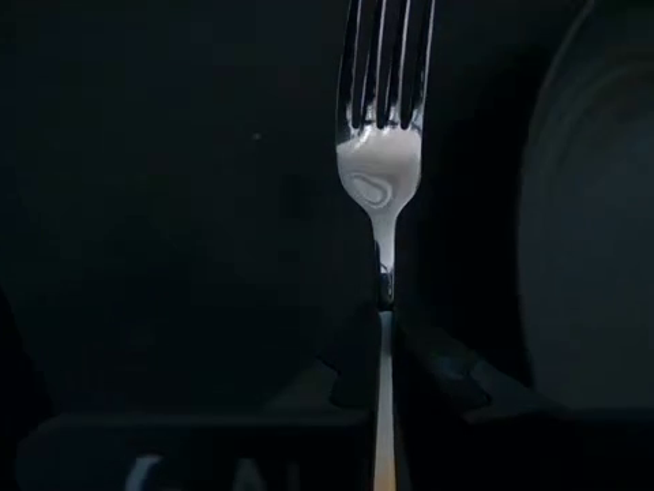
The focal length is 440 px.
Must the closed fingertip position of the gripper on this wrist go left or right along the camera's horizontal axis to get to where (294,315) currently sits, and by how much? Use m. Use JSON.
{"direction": "left", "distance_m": 0.026}

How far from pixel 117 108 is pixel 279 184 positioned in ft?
0.177

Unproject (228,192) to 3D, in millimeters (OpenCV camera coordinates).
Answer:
(-32, -17, 147)

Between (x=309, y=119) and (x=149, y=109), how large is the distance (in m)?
0.052

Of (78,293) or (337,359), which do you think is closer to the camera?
(337,359)

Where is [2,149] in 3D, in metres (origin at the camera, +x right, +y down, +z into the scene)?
(-0.089, -0.026, 0.124)

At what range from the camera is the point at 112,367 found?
13.3 cm

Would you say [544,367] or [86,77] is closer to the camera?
[86,77]

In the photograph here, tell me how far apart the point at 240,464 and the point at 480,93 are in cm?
17.5

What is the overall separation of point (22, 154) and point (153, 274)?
48 millimetres

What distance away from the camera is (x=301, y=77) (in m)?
0.156

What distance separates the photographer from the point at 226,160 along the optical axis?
14.7 cm

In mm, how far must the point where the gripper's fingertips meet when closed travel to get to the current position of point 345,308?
53

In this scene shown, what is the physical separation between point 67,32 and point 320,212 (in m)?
0.093

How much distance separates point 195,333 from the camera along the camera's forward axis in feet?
0.466

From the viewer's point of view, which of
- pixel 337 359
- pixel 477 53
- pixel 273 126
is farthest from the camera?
pixel 477 53

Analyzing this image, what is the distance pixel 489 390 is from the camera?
6.3 centimetres

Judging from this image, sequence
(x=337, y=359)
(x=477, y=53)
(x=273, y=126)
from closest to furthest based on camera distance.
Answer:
(x=337, y=359) → (x=273, y=126) → (x=477, y=53)

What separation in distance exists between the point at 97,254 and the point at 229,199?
42 millimetres

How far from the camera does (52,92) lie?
12.9 centimetres

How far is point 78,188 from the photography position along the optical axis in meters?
0.131

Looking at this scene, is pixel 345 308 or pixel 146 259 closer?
pixel 146 259

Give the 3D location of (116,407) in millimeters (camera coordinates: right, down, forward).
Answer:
(-63, 48, 134)

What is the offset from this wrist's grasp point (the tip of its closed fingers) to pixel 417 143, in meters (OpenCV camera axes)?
(0.008, -0.046, 0.005)

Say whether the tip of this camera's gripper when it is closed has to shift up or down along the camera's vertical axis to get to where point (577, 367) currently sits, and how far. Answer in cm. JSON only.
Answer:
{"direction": "down", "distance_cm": 3.2}

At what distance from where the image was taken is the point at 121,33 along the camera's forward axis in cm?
13.6

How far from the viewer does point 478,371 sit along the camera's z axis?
69 mm
